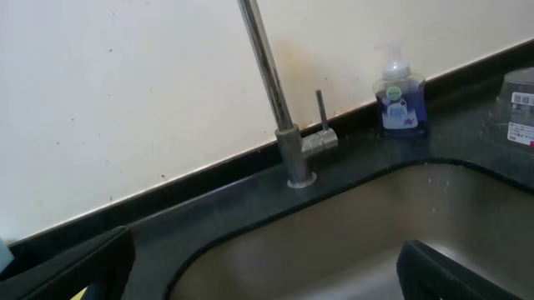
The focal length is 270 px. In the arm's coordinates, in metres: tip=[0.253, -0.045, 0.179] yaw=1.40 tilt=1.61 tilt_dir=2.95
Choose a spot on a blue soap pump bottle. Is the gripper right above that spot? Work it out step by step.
Blue soap pump bottle: at (399, 98)
Going straight down, the gripper lands: below the image
Offset right in the image ≈ 0.190 m
Offset up in the image ≈ 0.385 m
Image right, in the arm's axes = (cos(yaw), sin(yaw)) = (cos(1.40), sin(1.40)) = (0.170, 0.985)
Image up, in the arm's axes = (-sin(yaw), cos(yaw)) = (-0.985, 0.170)
Move = offset right * image right + offset up * image up = 0.190 * (0.170, 0.985) + 0.385 * (-0.985, 0.170) = (-0.347, 0.253) m
Target = tip + move = (0.253, -0.045) + (-0.347, 0.253) = (-0.094, 0.208) m
Length of the move = sqrt((-0.347)^2 + 0.253^2) = 0.429 m
Lined up (within 0.02 m)? 0.429 >= 0.02, so no
